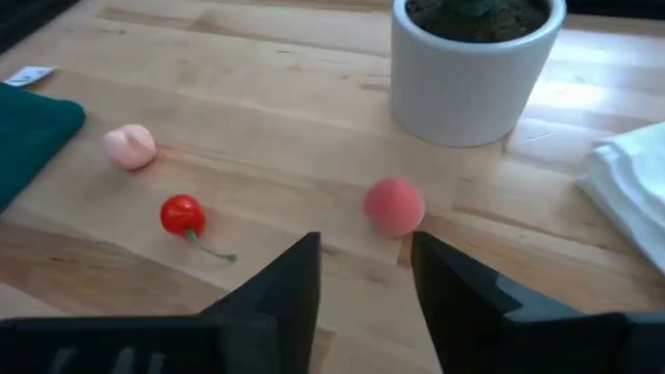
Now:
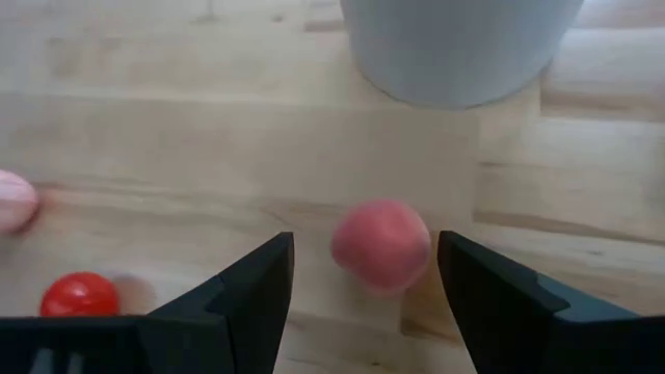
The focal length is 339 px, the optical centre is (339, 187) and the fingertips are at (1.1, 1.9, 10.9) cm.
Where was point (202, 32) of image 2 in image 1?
[289, 75]
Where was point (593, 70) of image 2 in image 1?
[535, 140]
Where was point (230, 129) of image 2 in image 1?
[299, 134]
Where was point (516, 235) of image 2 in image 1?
[477, 220]
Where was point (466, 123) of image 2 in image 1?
[455, 155]
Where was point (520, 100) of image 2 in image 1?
[489, 148]
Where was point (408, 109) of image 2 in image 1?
[420, 142]
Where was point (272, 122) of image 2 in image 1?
[329, 134]
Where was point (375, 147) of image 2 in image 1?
[395, 159]
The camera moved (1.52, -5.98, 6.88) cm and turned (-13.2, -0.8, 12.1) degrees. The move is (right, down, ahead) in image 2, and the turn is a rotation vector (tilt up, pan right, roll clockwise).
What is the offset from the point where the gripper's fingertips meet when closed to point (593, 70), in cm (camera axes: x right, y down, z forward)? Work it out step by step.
Same point in image 1: (535, 140)
Lens distortion: small
Corrected for the turn = (535, 140) rotated by (13.2, 0.8, -12.1) degrees = (533, 11)
Parallax in x = 533 − 593 = -60 px
Pixels from centre = 533 − 339 = 194 px
Depth = (focal length × move right − pixels from centre × move ahead) ÷ parallax = (339 × 1.52 − 194 × 6.88) ÷ (-60) = (515.28 − 1334.72) ÷ (-60) = -819.44 ÷ (-60) = 13.7 cm
Right of the camera ≈ 10.5 cm
Down from the camera ≈ -4.8 cm
From the fingertips = (right, down, depth) − fingertips = (10.5, -4.8, 13.7) − (1.1, 1.9, 10.9) = (9.4, -6.7, 2.8) cm
Between the fingers? no
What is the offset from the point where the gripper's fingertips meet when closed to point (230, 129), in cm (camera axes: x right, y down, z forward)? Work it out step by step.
Same point in image 1: (299, 134)
Lens distortion: small
Corrected for the turn = (299, 134) rotated by (13.2, 0.8, -12.1) degrees = (282, 60)
Parallax in y = 60 − 129 = -69 px
Pixels from centre = 60 − 187 = -127 px
Depth = (focal length × move down − pixels from centre × move ahead) ÷ parallax = (339 × (-5.98) − (-127) × 6.88) ÷ (-69) = (-2027.22 − (-873.76)) ÷ (-69) = -1153.46 ÷ (-69) = 16.7 cm
Right of the camera = (x − centre x) × depth ÷ focal length = (230 − 339) × 16.7 ÷ 339 = -5.4 cm
Down from the camera = (y − centre y) × depth ÷ focal length = (129 − 187) × 16.7 ÷ 339 = -2.9 cm
From the fingertips = (right, down, depth) − fingertips = (-5.4, -2.9, 16.7) − (1.1, 1.9, 10.9) = (-6.5, -4.8, 5.8) cm
Between the fingers? no
